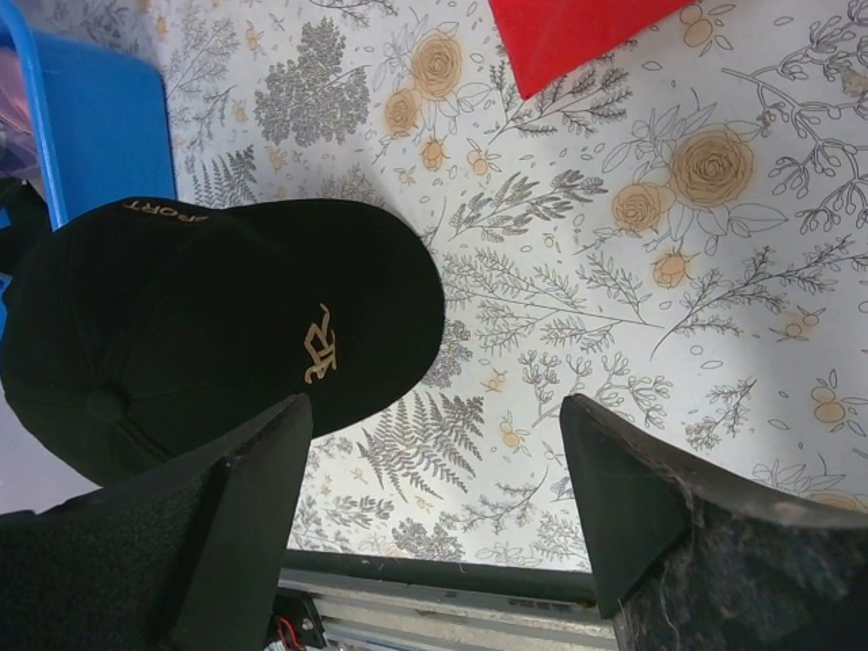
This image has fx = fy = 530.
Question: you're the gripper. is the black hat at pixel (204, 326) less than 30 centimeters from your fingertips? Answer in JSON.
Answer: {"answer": true}

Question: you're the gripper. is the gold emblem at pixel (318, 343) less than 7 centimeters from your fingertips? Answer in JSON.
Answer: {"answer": false}

